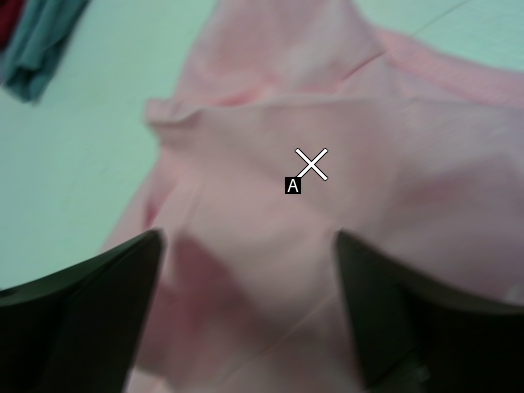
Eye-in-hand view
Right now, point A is 4.5 cm from the gripper tips.
